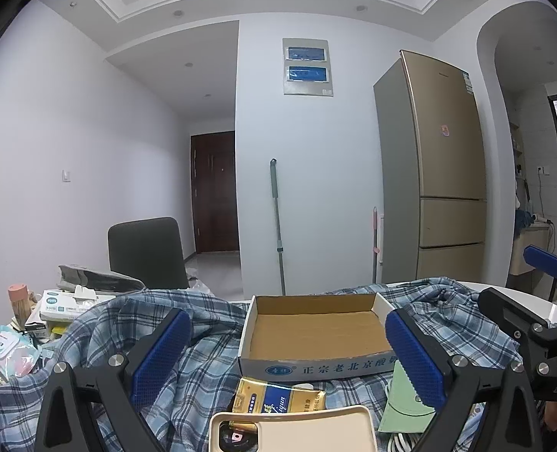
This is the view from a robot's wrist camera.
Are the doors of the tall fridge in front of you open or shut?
Shut
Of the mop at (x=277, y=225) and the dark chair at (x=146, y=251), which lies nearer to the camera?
the dark chair
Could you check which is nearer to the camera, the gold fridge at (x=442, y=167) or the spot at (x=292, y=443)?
the spot at (x=292, y=443)
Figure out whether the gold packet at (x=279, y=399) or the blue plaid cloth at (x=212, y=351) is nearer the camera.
the gold packet
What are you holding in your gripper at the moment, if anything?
Nothing that can be seen
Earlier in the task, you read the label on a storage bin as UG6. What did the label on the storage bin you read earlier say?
UG6
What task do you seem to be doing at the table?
Probably sorting or packing small items
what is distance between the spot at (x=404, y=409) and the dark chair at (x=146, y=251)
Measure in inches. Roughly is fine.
42 inches
